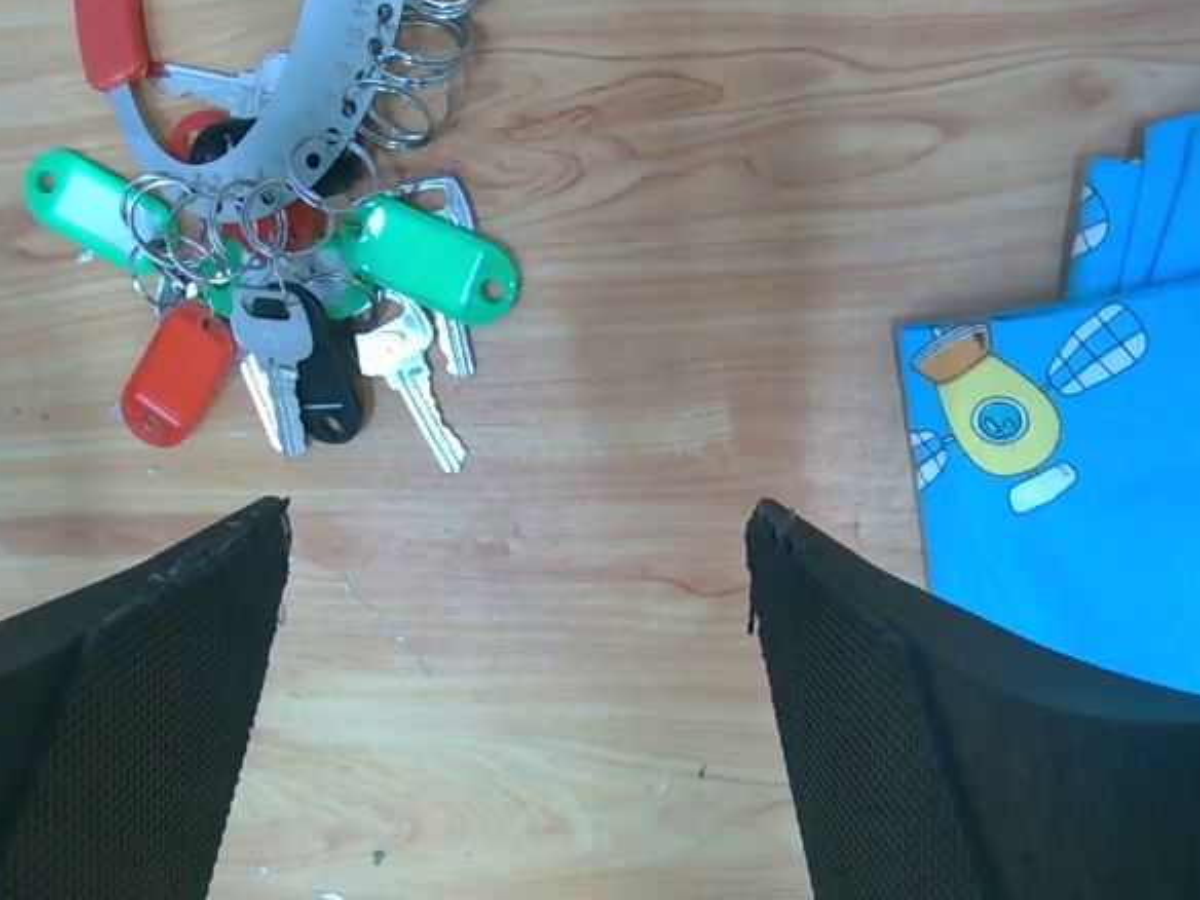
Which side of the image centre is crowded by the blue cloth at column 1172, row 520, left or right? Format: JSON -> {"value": "right"}
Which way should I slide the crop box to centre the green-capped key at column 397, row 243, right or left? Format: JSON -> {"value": "left"}
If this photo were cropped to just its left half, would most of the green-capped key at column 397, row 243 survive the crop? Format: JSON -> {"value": "yes"}
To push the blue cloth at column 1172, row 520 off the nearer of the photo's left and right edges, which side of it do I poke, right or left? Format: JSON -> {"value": "left"}
